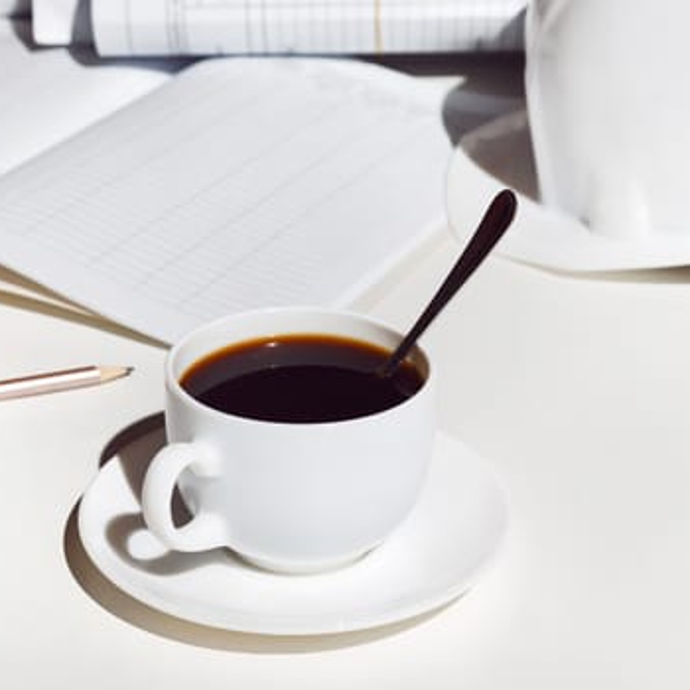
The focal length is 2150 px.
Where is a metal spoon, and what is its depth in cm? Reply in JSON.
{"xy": [460, 273], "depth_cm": 75.7}
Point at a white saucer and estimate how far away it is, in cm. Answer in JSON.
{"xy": [304, 600], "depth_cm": 70.2}
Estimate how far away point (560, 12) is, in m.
0.93
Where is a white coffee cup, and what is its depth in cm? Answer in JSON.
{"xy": [286, 460], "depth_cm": 68.4}
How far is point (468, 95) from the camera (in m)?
1.13
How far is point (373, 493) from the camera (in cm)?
69.9
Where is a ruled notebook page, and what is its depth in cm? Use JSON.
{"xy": [221, 194], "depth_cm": 98.7}
